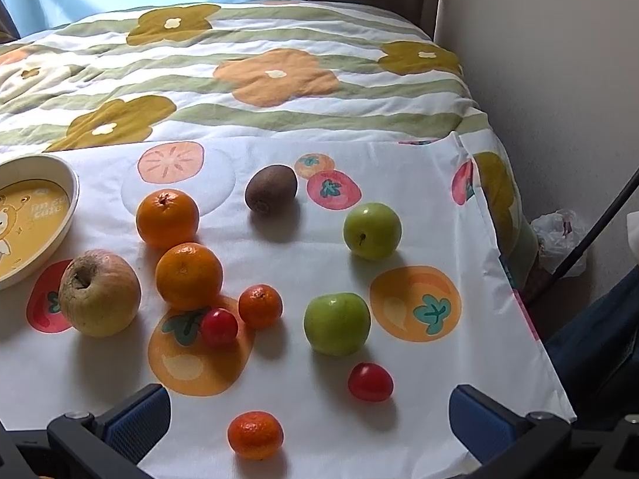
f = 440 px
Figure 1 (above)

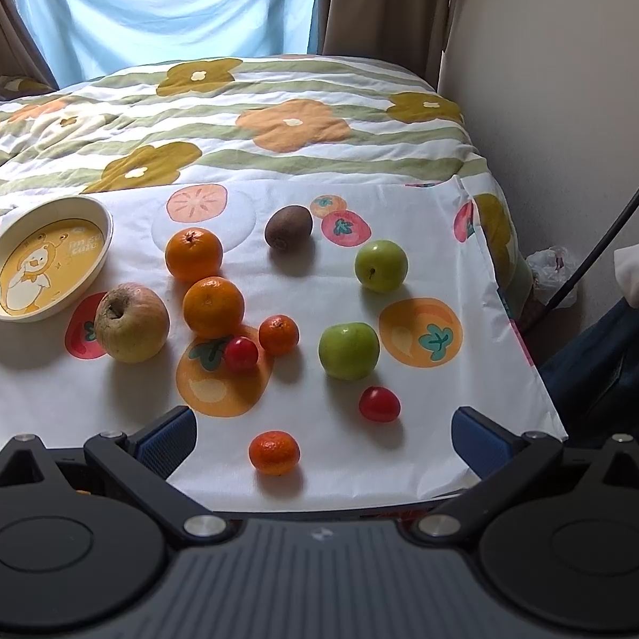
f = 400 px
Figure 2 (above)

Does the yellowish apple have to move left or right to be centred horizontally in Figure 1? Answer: right
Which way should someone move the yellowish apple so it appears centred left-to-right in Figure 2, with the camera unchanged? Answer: right
